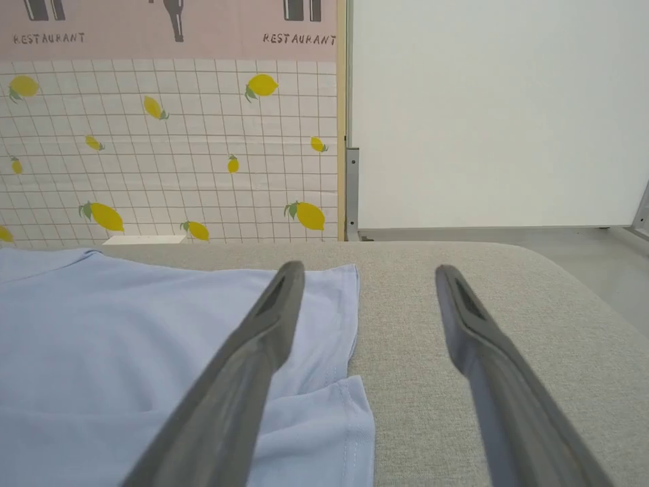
Operator: How far are the garment at [94, 338] and the white board at [520, 114] from each other?
Robot: approximately 120.5cm
Operator: Estimate depth: the white board at [520, 114].
Robot: approximately 101.7cm
Operator: Estimate how far point [323, 51] lies from point [330, 438] in the physical scene.
Robot: approximately 84.9cm
Operator: Any idea how far point [539, 268] is from point [398, 455]?
Robot: approximately 35.8cm
Operator: nearer the camera? point [398, 455] or the garment at [94, 338]
Robot: point [398, 455]
Operator: Looking at this photo, what's the depth of point [293, 173]?
Robot: approximately 96.4cm
Operator: is the camera less than 70cm away from point [539, 268]
Robot: yes
Operator: Compute the norm of the vector from point [190, 21] to point [293, 173].
Robot: approximately 42.7cm
